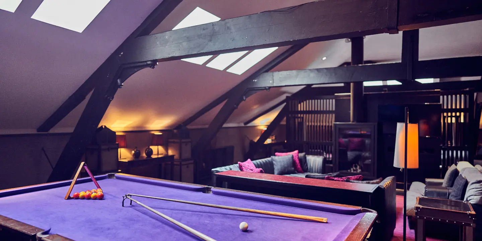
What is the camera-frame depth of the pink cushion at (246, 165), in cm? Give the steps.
Edge pixels: (239, 170), (255, 165)
Physical size across the line of sight ≈ 26.1 cm
Size in the image = √((255 - 239)² + (170 - 165)²) = 17 px
Focal length ≈ 310 px
Distance from the camera = focal length · physical size / size in the image = 310 · 26.1 / 17 = 475.9 cm
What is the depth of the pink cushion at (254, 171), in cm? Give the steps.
Edge pixels: (245, 170), (264, 172)
Physical size across the line of sight ≈ 29.5 cm
Size in the image = √((264 - 245)² + (172 - 170)²) = 19 px
Distance from the camera = focal length · physical size / size in the image = 310 · 29.5 / 19 = 481.3 cm
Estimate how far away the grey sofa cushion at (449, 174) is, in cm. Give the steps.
Edge pixels: (454, 164), (444, 186)
Physical size across the line of sight ≈ 39.7 cm
Size in the image = √((454 - 444)² + (186 - 164)²) = 24 px
Distance from the camera = focal length · physical size / size in the image = 310 · 39.7 / 24 = 512.8 cm
